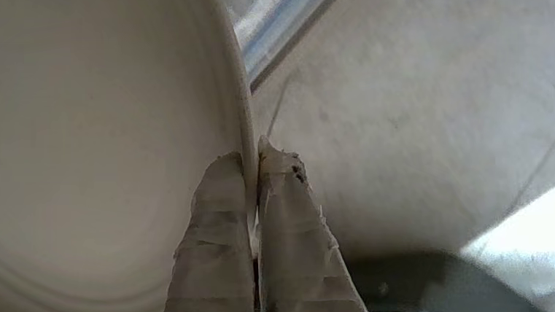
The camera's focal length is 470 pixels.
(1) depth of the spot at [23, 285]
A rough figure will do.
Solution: roughly 0.19 m
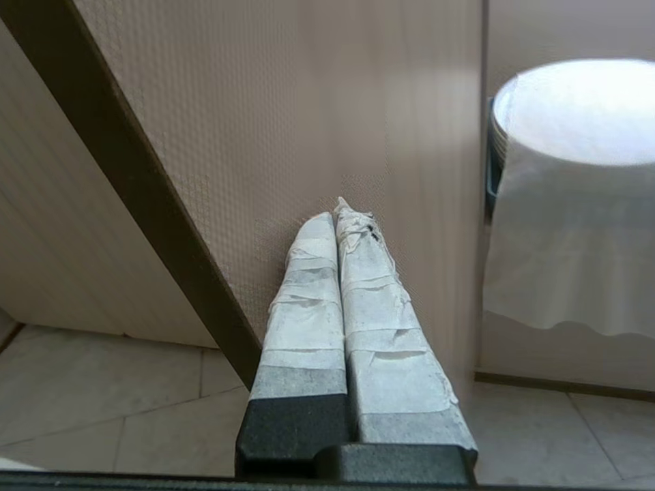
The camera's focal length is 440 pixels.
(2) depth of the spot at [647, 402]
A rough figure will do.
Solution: roughly 0.79 m
